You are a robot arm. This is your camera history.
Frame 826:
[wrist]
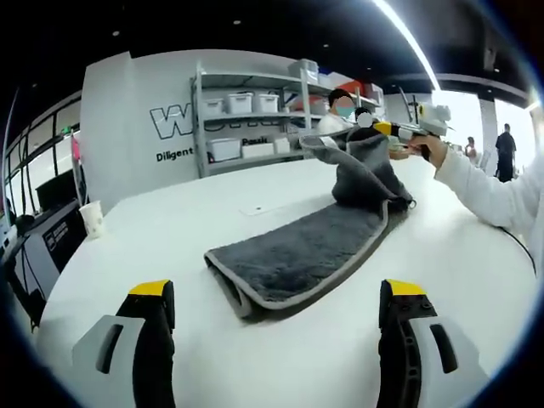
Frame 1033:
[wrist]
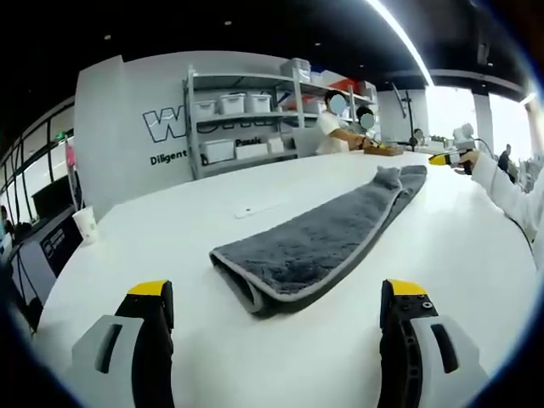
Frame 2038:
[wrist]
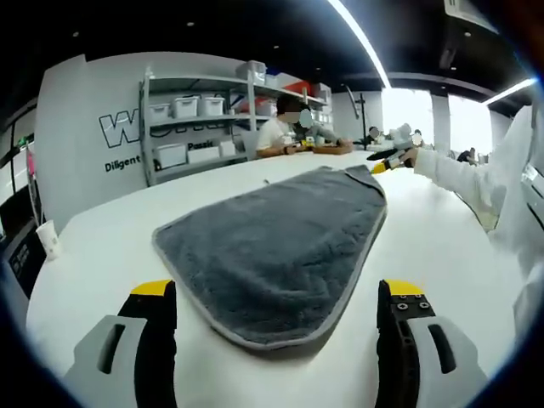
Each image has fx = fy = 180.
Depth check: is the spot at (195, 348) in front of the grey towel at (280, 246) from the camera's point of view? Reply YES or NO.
YES
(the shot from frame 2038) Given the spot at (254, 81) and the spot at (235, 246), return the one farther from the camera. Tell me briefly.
That's the spot at (254, 81).
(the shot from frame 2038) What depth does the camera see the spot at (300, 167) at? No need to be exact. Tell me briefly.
Roughly 85 cm.
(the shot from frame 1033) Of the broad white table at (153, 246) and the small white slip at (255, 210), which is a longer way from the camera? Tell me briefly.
Probably the small white slip.
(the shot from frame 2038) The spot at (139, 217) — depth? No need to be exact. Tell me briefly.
About 37 cm from the camera.
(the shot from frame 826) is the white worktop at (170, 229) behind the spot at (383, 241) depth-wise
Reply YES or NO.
YES
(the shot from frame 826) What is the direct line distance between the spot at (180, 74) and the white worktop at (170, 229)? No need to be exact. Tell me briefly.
It comes to 268 cm.
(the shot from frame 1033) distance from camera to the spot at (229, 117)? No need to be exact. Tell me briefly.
Depth: 188 cm.
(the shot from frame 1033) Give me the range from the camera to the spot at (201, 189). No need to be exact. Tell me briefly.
I'd say 65 cm.
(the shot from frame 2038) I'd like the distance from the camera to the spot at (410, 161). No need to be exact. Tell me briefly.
The depth is 42 cm.
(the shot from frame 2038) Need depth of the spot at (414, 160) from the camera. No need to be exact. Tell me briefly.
It's roughly 41 cm from the lens.
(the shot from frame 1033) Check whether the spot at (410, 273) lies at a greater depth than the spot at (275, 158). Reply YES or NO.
NO
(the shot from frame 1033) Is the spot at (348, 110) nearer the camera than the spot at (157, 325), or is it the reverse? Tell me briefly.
The closer one is the spot at (157, 325).
